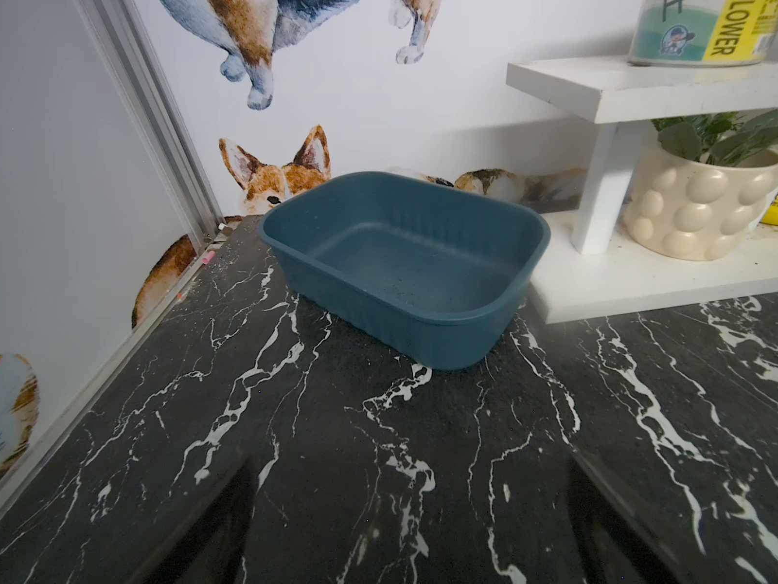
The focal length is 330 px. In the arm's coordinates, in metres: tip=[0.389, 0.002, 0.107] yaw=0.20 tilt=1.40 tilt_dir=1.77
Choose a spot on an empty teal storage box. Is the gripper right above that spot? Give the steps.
Empty teal storage box: at (411, 334)
Spot straight below the gripper: (422, 579)
Error right in the picture: about -0.004 m
Error up in the picture: about 0.117 m
Picture right, in the arm's axes = (cos(yaw), sin(yaw)) = (cos(0.20), sin(0.20)) = (0.980, 0.199)
Picture up, in the arm's axes = (-sin(yaw), cos(yaw)) = (-0.199, 0.980)
Move = error right * picture right + error up * picture up = -0.004 * (0.980, 0.199) + 0.117 * (-0.199, 0.980) = (-0.027, 0.114) m
Target = tip + move = (0.389, 0.002) + (-0.027, 0.114) = (0.362, 0.116) m
Distance to move = sqrt((-0.027)^2 + 0.114^2) = 0.117 m
Lined up (within 0.02 m)? 0.117 >= 0.02, so no
